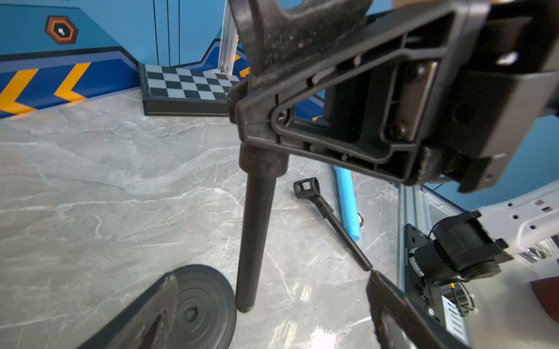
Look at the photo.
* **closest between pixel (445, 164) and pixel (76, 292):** Pixel (445, 164)
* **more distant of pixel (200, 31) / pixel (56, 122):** Pixel (200, 31)
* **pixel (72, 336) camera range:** 20 cm
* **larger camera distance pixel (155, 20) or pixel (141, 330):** Pixel (155, 20)
